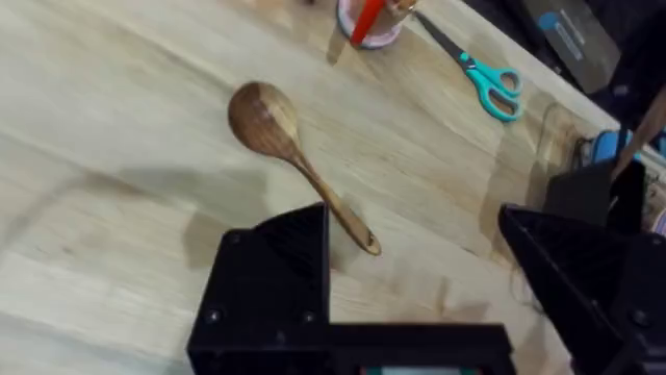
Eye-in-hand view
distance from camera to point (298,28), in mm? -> Close to 439 millimeters.
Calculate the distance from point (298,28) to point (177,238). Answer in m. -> roughly 0.268 meters
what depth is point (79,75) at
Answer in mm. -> 352 millimeters, roughly.
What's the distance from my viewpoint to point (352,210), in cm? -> Its depth is about 43.6 centimeters.
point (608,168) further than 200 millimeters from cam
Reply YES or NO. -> YES.
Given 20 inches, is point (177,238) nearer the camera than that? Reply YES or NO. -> YES.
